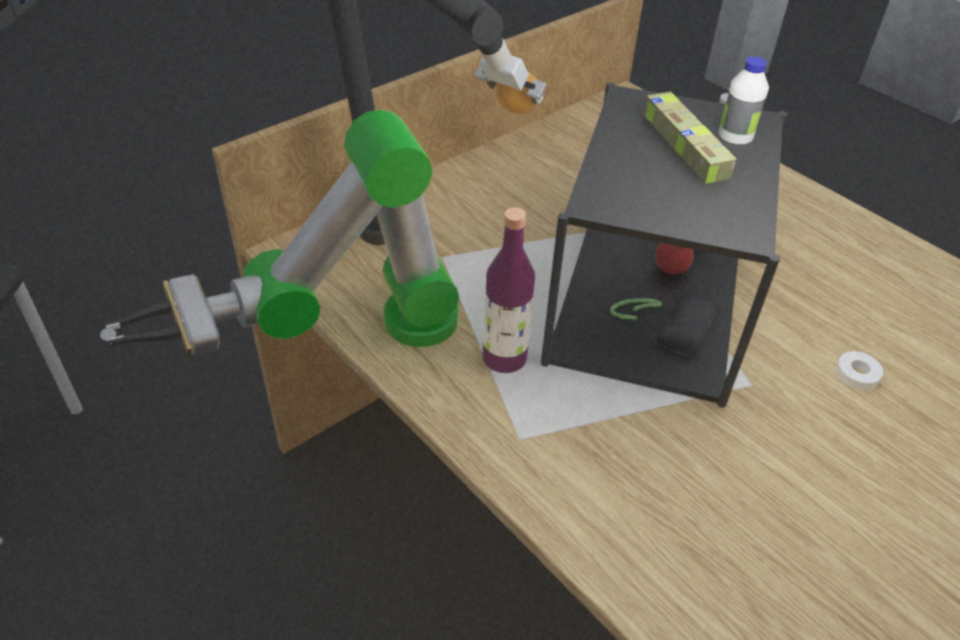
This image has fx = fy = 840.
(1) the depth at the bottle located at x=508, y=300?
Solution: 1.28 m
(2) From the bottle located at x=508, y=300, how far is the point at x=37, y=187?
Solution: 2.16 m
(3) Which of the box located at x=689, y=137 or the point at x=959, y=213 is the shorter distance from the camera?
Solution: The box located at x=689, y=137
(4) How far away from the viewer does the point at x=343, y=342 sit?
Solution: 1.44 m
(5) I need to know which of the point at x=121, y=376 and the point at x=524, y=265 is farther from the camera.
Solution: The point at x=121, y=376
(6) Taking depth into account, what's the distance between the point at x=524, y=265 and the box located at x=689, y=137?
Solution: 0.32 m
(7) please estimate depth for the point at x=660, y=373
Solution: 1.38 m
